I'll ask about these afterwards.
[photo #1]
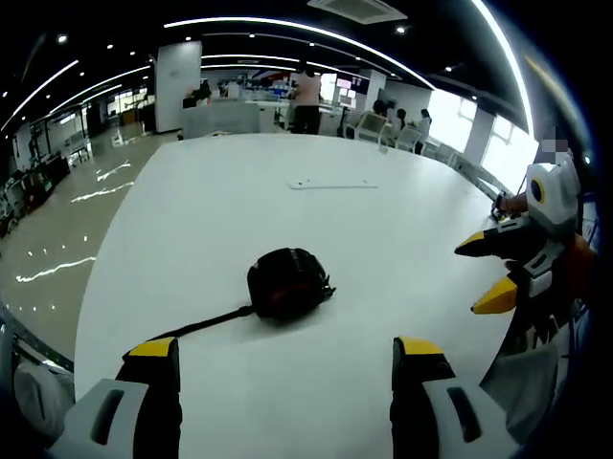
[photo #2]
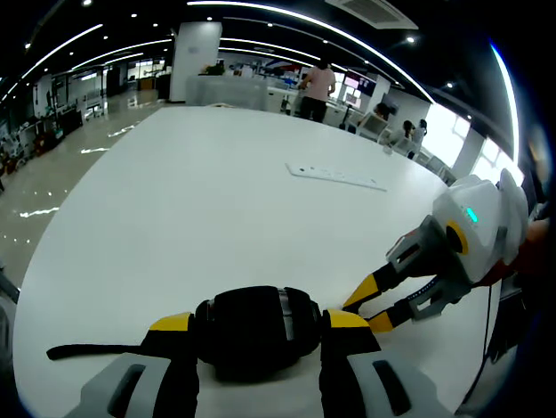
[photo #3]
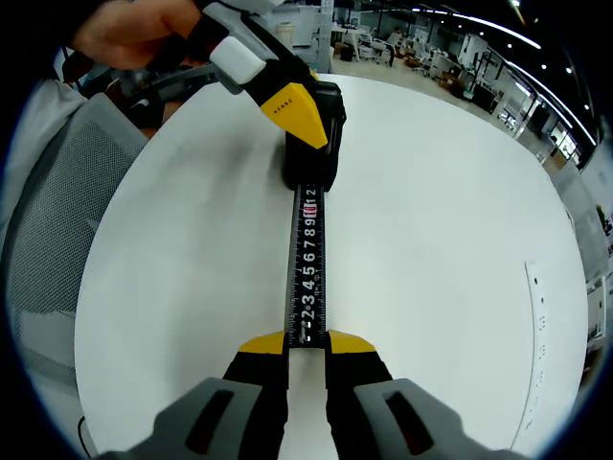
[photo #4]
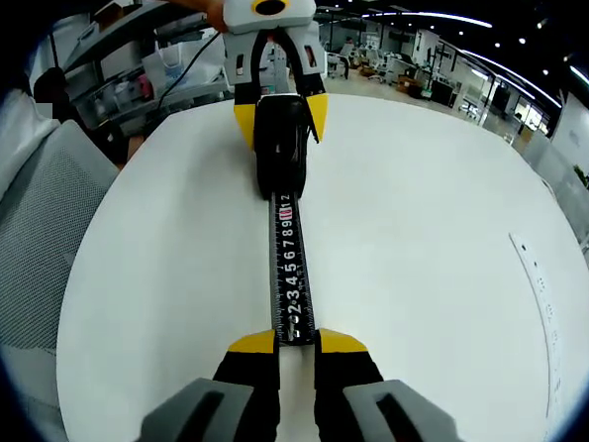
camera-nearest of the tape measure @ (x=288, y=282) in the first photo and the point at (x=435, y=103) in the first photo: tape measure @ (x=288, y=282) in the first photo
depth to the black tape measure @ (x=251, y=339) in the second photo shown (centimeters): 7.4
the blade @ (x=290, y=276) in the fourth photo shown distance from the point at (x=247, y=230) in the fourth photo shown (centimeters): 6.4
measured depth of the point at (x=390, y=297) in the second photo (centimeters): 20.5
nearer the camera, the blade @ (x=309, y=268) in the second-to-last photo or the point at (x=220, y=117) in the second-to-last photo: blade @ (x=309, y=268) in the second-to-last photo
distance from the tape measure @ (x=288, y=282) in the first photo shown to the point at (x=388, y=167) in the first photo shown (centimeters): 83.8
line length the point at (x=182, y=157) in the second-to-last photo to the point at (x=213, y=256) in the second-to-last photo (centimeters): 15.9
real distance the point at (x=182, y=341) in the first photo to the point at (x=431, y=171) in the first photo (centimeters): 140.3
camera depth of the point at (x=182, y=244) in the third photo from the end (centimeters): 19.2
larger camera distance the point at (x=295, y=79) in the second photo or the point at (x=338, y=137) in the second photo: point at (x=295, y=79) in the second photo
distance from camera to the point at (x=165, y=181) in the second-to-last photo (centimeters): 18.9
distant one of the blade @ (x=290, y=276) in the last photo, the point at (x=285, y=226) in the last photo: point at (x=285, y=226) in the last photo
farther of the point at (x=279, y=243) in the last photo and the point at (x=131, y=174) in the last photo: point at (x=131, y=174) in the last photo
